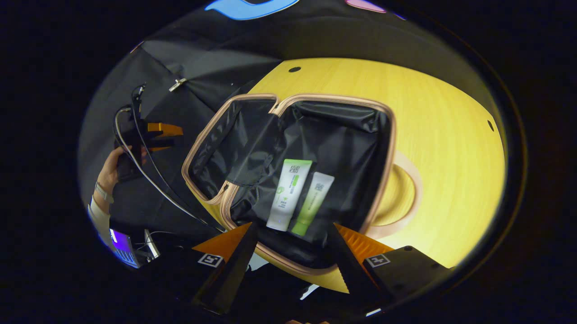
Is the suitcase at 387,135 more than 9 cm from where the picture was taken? yes
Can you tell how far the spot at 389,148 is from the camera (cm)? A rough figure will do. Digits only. 16
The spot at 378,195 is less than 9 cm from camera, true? no
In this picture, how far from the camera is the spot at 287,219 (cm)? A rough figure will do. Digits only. 22
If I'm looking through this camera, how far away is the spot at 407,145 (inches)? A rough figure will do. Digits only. 8
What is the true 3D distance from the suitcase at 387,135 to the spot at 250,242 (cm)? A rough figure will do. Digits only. 24
